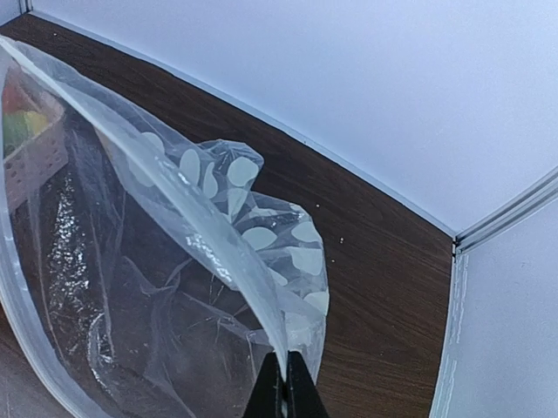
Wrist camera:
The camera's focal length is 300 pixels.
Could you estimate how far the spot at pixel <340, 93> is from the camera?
41.2 cm
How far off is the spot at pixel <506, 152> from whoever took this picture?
36.2 cm
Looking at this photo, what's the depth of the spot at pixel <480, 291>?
41.8 cm
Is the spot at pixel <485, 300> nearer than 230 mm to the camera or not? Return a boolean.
False
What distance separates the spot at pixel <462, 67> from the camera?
31.1 cm
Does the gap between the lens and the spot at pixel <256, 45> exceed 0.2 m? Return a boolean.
True
